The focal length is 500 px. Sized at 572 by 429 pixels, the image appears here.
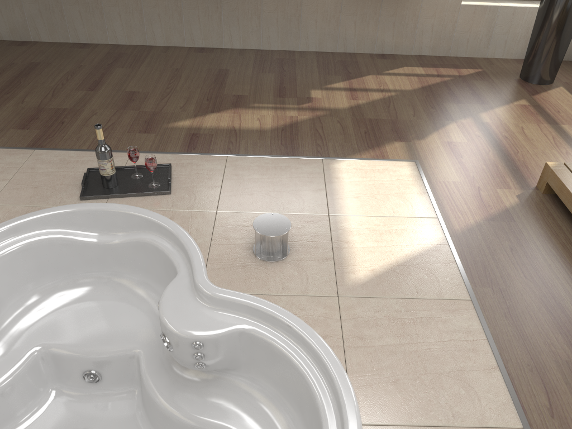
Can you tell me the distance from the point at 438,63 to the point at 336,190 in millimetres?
2058

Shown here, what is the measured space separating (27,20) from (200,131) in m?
2.11

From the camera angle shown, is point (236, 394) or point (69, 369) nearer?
point (236, 394)

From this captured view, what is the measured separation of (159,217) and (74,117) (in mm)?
1186

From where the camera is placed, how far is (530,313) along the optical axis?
178 centimetres

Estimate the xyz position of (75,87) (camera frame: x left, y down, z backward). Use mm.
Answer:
(1379, -831, -3239)

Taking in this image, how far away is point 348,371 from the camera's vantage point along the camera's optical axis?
155 centimetres

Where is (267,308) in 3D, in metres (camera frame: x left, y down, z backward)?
(0.07, 0.33, -1.73)

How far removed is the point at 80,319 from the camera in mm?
2184

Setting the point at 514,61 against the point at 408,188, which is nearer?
the point at 408,188

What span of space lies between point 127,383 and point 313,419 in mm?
963

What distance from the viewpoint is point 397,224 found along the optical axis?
2175 millimetres

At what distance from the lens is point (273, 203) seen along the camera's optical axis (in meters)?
2.27

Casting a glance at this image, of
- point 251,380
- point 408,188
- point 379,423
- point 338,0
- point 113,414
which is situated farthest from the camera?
point 338,0

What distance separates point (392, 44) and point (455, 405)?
3.15 meters

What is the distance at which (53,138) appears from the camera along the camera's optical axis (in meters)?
2.68

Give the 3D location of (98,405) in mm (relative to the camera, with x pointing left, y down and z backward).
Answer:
(803, 820, -2124)

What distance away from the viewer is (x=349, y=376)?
1.54 meters

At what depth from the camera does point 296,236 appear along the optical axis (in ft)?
6.83

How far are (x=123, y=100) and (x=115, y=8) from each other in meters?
1.13

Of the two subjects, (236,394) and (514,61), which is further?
(514,61)

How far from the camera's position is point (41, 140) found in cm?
266

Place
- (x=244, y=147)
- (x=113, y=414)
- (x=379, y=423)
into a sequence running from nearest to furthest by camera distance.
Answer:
(x=379, y=423), (x=113, y=414), (x=244, y=147)
